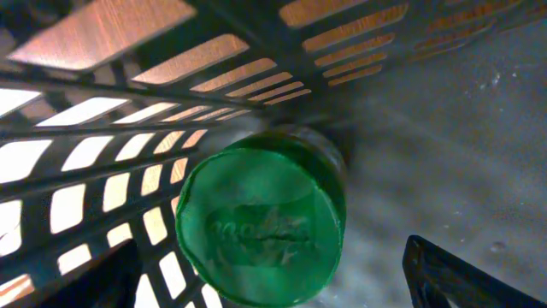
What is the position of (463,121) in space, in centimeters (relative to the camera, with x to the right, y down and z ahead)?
(10.4, -1.8, 15.1)

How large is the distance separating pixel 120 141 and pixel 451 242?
0.621 ft

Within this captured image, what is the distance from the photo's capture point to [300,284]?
103 millimetres

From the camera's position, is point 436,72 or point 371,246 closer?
point 436,72

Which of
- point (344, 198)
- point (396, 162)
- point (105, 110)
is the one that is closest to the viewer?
point (105, 110)

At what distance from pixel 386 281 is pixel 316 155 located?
121 millimetres

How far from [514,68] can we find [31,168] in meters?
0.22

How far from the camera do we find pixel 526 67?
137 millimetres

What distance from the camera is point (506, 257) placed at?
0.16 meters

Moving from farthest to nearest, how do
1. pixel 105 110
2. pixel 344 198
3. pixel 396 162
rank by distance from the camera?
pixel 396 162 → pixel 344 198 → pixel 105 110

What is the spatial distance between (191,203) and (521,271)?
18.8 cm

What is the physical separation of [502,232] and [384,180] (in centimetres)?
7.1

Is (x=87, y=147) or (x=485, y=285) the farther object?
(x=87, y=147)

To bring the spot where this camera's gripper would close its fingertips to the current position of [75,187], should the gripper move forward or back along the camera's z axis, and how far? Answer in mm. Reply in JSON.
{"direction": "forward", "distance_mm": 22}

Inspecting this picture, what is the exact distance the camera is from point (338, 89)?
162 mm

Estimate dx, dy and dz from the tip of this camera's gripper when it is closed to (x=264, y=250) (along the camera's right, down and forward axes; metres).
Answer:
(-0.003, 0.003, 0.010)

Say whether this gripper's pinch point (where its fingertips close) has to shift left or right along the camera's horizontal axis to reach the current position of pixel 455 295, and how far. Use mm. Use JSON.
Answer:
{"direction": "right", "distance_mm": 46}

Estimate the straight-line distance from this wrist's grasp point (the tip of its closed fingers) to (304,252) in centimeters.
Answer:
1.3

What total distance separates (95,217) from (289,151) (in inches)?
3.89

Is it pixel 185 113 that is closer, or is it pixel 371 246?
pixel 185 113

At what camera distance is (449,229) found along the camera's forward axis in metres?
0.16

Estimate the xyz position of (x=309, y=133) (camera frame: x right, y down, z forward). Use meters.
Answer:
(0.020, -0.012, 0.155)

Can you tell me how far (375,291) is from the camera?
0.18 metres

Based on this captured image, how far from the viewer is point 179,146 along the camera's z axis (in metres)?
0.17

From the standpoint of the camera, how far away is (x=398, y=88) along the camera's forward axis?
0.15 meters

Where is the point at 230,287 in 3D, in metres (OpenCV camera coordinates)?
(-0.018, 0.054, 0.113)

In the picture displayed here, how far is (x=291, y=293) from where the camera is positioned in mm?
105
